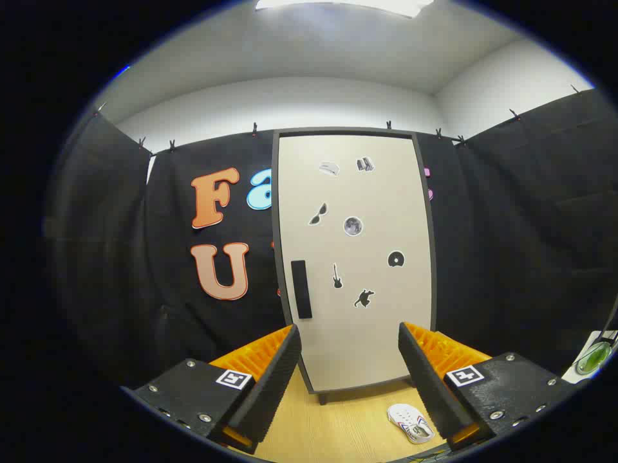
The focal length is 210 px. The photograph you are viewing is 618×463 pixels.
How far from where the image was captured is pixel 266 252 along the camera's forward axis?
100.9 centimetres

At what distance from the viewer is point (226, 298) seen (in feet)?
3.284

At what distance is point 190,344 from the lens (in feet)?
3.195

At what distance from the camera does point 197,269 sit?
1027 mm

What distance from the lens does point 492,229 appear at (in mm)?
945

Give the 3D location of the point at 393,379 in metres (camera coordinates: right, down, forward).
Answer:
(0.222, 0.505, 0.439)

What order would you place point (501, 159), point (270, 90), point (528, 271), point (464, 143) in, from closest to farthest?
point (528, 271) → point (501, 159) → point (464, 143) → point (270, 90)

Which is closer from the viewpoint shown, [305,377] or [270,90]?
[305,377]

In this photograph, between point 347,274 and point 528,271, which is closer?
point 347,274

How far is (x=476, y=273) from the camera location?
3.448 ft

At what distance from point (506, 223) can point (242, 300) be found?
5.125 feet

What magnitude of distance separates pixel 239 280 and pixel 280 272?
647 millimetres

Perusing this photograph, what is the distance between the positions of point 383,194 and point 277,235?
10.52 inches

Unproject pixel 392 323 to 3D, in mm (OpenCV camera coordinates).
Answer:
(193, 259, 437)

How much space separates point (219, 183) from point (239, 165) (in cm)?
15.5

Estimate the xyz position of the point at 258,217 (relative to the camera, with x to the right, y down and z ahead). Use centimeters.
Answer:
(-25.4, -8.3, 103.2)

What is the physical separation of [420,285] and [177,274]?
120.8cm

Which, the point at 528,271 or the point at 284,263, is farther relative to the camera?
the point at 528,271

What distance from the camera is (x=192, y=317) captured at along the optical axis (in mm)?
1001

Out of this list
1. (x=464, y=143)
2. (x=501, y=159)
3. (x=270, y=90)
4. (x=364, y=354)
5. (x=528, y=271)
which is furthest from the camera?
(x=270, y=90)

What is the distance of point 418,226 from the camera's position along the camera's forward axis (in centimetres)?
45.8

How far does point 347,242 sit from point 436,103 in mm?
2722

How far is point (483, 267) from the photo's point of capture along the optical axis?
3.293ft
